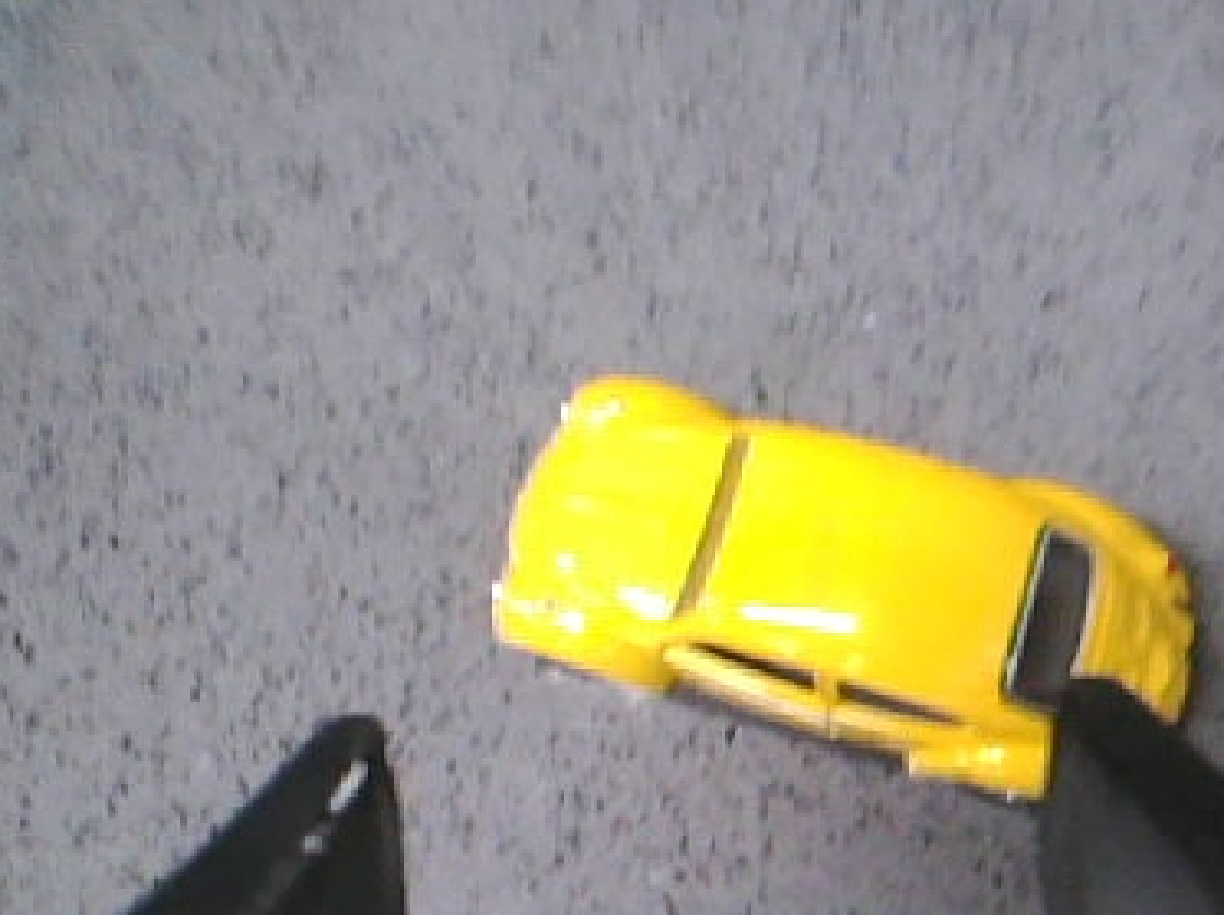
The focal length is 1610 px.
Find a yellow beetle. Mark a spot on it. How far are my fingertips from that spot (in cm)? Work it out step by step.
Where the fingertips would meet: pixel (746, 821), depth ≈ 11.7 cm
Yellow beetle: pixel (864, 595), depth ≈ 22.1 cm
Ahead = object depth − fingertip depth = 22.1 − 11.7 = 10.4 cm
Right of the fingertips ≈ 1.9 cm
Down from the fingertips ≈ -0.2 cm
Straight-line distance = √(ahead² + right² + down²) = √(10.4² + 1.9² + (-0.2)²) = 10.6 cm
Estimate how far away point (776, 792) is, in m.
0.250
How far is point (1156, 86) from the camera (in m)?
0.286
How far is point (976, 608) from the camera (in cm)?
22.0
